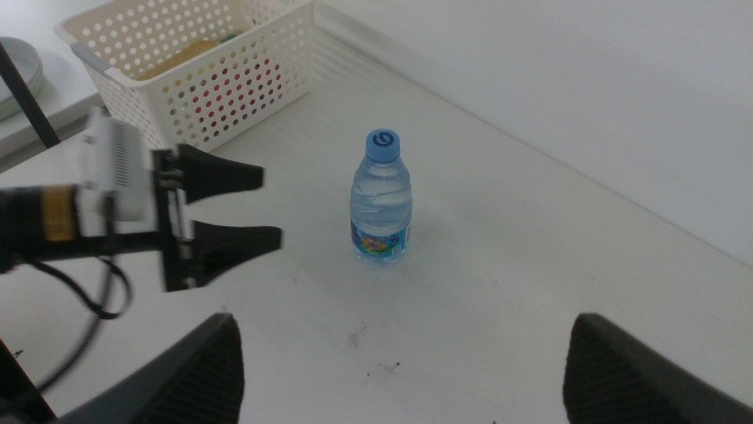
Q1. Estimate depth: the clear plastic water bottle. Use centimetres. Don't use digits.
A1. fifty centimetres

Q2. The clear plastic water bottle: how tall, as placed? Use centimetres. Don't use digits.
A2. seventeen centimetres

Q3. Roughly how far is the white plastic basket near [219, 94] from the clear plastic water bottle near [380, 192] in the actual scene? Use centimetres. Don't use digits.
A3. twenty-six centimetres

